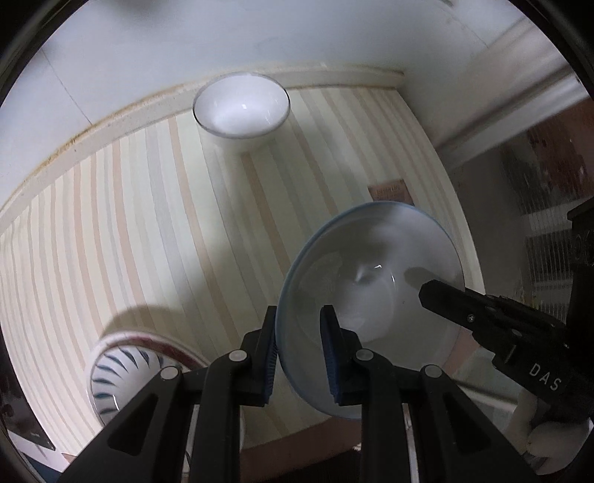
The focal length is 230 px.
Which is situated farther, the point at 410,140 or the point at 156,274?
the point at 410,140

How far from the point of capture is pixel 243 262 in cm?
28.8

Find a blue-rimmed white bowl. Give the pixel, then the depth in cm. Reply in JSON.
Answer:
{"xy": [375, 275], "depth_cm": 16.4}

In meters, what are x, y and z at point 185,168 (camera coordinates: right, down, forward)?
(-0.163, -0.115, 0.286)

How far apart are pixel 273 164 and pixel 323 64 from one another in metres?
0.232

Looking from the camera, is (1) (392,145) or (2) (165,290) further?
(1) (392,145)

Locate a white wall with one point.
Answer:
[186,41]

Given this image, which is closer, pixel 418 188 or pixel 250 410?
pixel 250 410

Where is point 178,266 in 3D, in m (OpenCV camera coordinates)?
(-0.157, 0.023, 0.269)

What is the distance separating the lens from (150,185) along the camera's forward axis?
27.2 cm

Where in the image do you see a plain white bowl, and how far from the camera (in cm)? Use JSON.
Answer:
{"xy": [241, 106], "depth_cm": 28.9}

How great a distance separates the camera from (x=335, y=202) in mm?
328

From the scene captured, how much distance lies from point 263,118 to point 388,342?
322 millimetres

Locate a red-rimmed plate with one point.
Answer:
(156, 340)

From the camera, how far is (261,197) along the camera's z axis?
305 millimetres

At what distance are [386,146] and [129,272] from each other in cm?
46.8

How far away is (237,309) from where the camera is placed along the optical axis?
0.277 m

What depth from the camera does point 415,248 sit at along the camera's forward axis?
15.2 centimetres

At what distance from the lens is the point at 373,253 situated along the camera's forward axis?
0.159m

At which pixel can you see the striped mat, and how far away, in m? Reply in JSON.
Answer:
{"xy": [149, 230], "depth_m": 0.265}

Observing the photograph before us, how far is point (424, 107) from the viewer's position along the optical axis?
398 millimetres

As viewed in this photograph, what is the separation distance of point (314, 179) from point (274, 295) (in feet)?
0.571
